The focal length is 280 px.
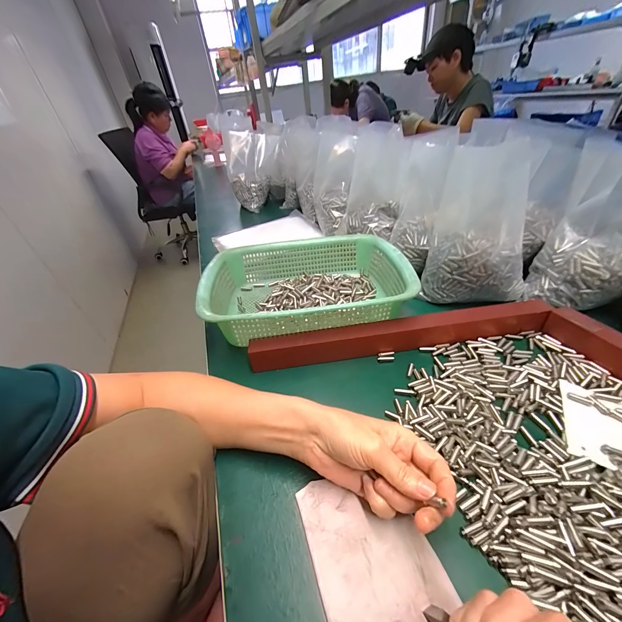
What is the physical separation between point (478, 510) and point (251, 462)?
0.20 m

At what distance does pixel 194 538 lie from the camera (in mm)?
215

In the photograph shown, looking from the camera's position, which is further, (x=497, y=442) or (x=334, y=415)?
(x=497, y=442)

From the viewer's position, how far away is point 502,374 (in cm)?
32.7

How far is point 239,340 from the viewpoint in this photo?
376 mm

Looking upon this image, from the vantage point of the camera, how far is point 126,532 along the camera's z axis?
0.587 feet

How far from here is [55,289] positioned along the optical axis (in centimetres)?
115.4

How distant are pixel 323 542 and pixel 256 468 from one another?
0.282 ft

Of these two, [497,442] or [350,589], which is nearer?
[350,589]

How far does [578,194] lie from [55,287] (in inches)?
63.50

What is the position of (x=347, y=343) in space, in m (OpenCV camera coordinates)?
(0.046, 0.042, 0.359)

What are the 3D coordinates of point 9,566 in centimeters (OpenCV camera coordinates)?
(-19.5, 16.5, 18.2)

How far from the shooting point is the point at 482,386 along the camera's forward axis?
320 millimetres

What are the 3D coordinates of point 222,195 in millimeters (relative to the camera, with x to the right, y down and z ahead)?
(-336, -437, 1068)

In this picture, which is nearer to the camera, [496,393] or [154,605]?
[154,605]

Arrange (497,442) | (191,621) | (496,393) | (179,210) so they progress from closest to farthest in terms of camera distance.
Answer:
(497,442) → (496,393) → (191,621) → (179,210)

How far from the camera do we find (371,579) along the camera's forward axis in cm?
20.1

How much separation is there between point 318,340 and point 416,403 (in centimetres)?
13.3

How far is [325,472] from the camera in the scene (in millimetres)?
233

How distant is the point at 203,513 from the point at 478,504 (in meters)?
0.22

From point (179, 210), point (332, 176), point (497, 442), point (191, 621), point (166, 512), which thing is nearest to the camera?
point (166, 512)

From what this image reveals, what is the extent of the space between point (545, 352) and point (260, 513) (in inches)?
14.73

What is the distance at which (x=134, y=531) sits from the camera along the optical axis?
7.07 inches
